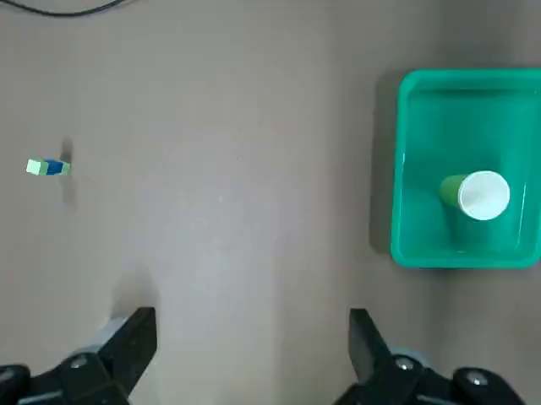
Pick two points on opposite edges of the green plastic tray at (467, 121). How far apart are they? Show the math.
Real size ≈ 32.7 cm
Edges: (465, 70), (465, 267)
Size in the image = 267 - 70 = 197 px
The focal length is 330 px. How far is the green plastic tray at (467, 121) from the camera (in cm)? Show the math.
Distance from the camera = focal length × real size / size in the image = 330 × 32.7 / 197 = 54.8 cm
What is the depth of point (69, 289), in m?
0.631
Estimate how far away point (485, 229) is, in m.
0.584
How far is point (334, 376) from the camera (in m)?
0.635
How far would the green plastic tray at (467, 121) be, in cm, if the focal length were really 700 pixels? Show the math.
Distance from the camera = focal length × real size / size in the image = 700 × 32.7 / 197 = 116.2 cm
